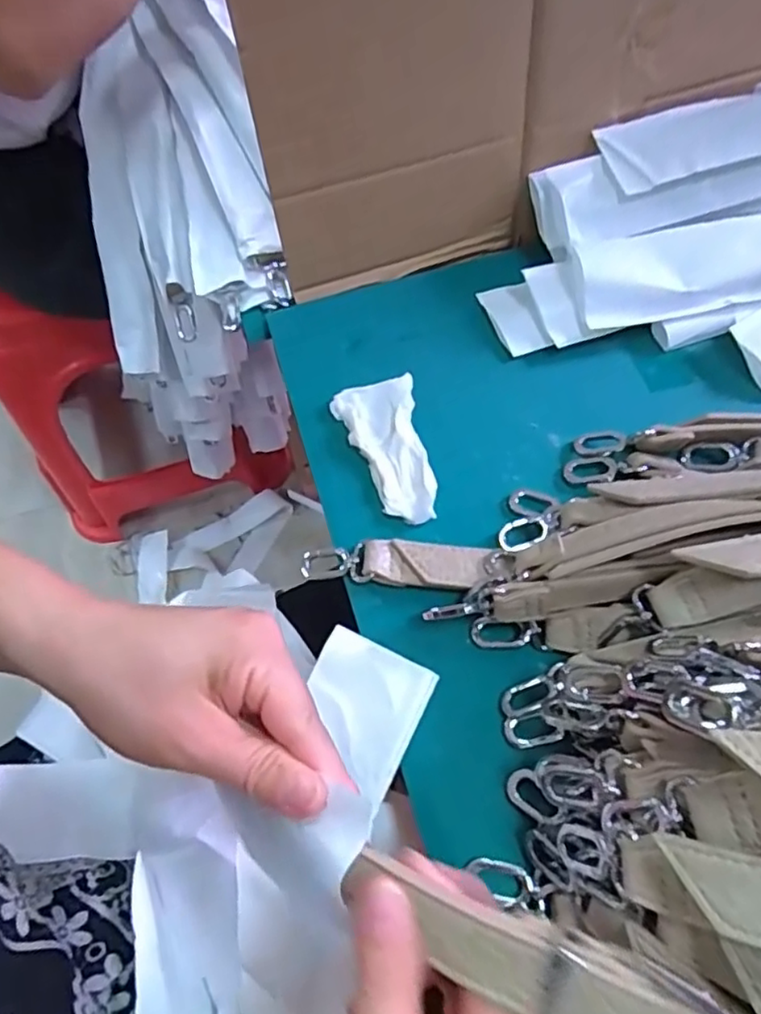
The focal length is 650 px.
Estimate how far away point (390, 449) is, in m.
0.372
